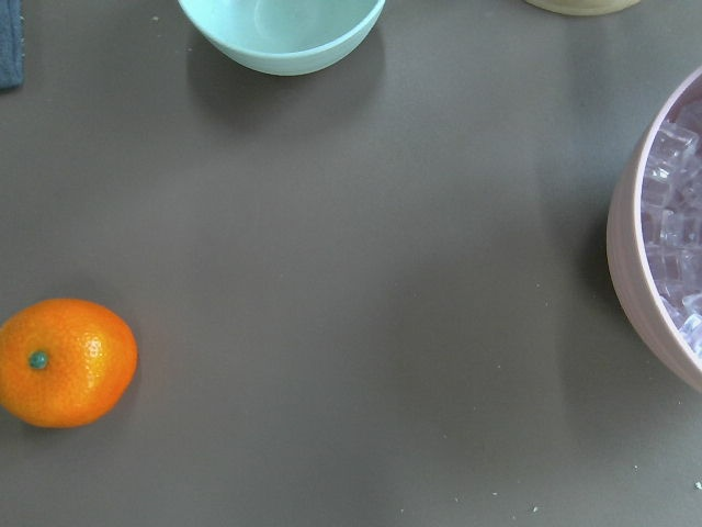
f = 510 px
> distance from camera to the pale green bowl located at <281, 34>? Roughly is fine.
35 centimetres
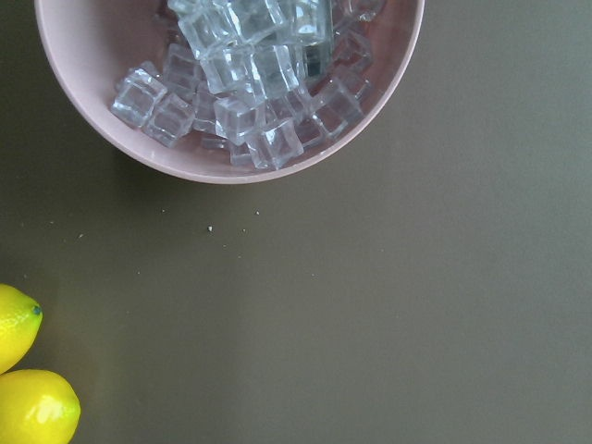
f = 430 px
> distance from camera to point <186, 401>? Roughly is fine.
33 centimetres
